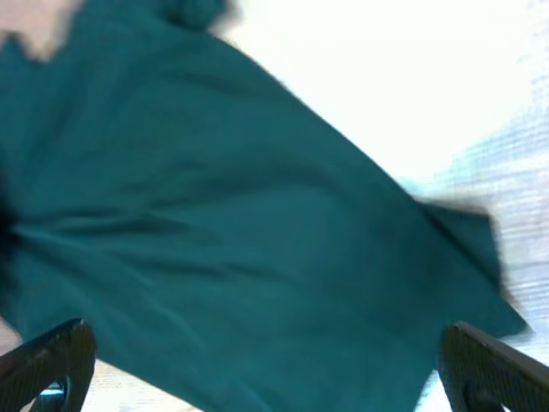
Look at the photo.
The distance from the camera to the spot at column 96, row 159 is 0.40 m.
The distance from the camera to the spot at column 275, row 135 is 0.33 m.
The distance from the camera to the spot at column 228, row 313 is 0.36 m.
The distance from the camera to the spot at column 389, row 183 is 0.30 m.
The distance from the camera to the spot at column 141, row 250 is 0.39 m.
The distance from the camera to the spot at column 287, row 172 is 0.33 m.
